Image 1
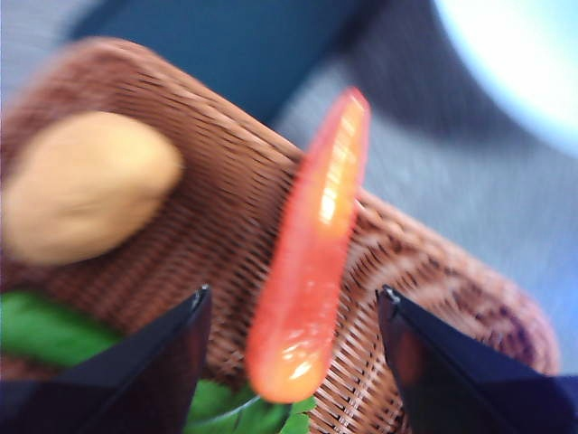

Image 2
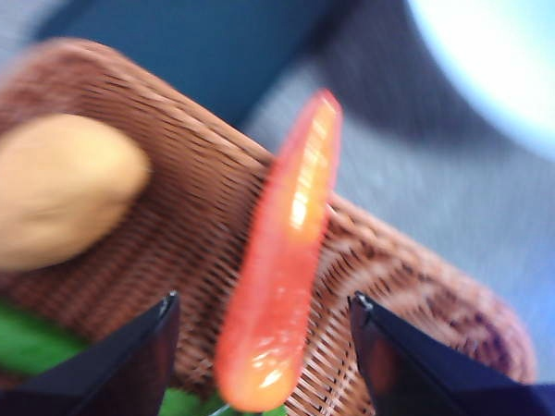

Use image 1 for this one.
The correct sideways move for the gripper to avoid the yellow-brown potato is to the right.
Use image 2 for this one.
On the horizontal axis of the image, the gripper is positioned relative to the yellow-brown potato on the right.
